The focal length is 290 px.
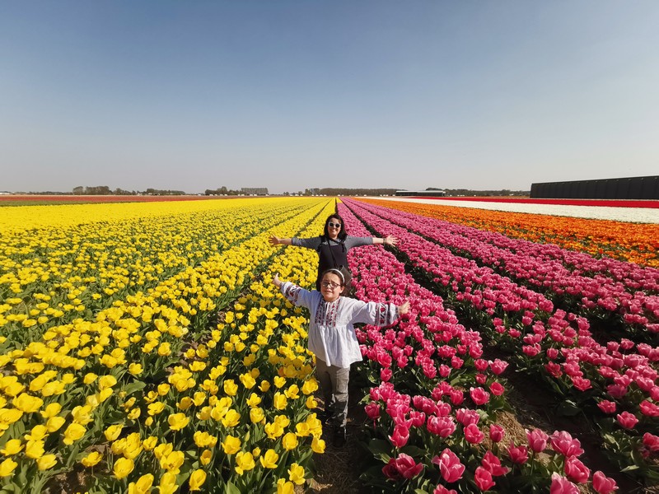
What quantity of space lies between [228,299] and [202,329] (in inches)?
39.1

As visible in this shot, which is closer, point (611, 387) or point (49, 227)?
point (611, 387)

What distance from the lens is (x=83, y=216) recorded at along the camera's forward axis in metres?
16.3

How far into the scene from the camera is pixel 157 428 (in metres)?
2.34

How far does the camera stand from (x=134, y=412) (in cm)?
232

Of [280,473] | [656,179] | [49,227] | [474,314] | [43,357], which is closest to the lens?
[280,473]

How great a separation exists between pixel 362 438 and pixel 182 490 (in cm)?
163

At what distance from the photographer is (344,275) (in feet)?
10.7

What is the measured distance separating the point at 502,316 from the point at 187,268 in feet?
22.1

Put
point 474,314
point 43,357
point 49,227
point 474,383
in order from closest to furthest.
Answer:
point 43,357 < point 474,383 < point 474,314 < point 49,227

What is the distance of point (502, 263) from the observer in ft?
27.5

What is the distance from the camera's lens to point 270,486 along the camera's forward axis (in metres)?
2.08

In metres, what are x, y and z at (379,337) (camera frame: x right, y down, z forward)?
(0.62, 1.14, 3.57)

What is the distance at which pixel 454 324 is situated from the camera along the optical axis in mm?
4035

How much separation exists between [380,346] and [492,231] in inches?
485

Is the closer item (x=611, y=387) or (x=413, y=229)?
(x=611, y=387)

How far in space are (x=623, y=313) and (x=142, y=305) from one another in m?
7.80

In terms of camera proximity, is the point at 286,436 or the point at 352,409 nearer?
the point at 286,436

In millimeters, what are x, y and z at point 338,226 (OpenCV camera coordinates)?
(136, -316, 4488)

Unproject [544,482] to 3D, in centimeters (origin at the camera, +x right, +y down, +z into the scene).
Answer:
(152, 166, 203)

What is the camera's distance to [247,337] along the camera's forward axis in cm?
382

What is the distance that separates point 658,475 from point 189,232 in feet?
43.4

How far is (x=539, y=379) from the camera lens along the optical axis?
12.1ft
